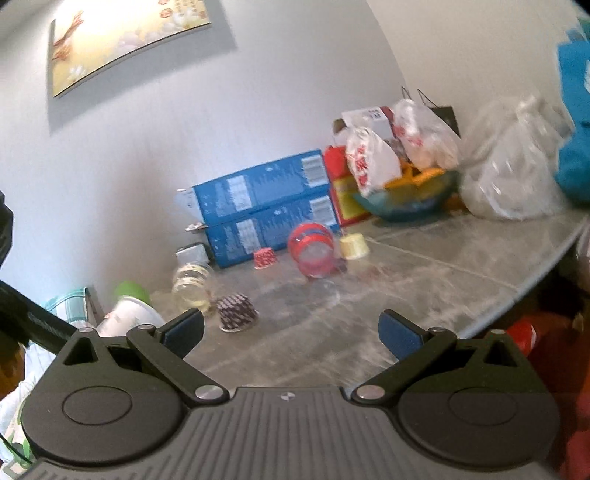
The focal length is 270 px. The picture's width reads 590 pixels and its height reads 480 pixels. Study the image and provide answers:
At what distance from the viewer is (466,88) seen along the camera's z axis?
0.639 meters

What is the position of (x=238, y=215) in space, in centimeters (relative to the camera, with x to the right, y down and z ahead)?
(-12.3, -7.3, 62.3)

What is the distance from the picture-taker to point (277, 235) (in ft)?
2.121

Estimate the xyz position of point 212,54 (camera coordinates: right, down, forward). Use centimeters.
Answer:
(-28.3, -68.1, 77.1)

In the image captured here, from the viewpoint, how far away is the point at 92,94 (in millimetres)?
702

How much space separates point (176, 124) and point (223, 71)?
9.69 inches

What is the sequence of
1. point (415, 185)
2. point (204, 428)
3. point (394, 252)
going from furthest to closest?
point (415, 185) → point (394, 252) → point (204, 428)

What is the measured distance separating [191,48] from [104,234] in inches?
28.95

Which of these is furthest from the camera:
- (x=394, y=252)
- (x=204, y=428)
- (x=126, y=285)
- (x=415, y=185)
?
(x=415, y=185)

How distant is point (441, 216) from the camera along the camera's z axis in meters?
0.475

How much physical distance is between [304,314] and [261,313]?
60 mm

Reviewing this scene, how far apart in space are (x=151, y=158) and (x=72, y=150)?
35.4cm

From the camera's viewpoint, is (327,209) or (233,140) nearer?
(327,209)

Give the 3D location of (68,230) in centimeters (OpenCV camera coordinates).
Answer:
(-82.8, -6.1, 76.7)

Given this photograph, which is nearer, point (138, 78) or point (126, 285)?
point (126, 285)

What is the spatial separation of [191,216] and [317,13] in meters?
0.941

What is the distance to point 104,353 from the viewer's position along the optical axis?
0.204 ft

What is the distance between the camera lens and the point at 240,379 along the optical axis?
0.676 ft

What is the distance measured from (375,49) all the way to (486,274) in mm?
1059

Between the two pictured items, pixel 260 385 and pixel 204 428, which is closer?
pixel 204 428

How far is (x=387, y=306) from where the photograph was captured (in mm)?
248

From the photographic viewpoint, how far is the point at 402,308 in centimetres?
23.5

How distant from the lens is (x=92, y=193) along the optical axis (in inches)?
30.29
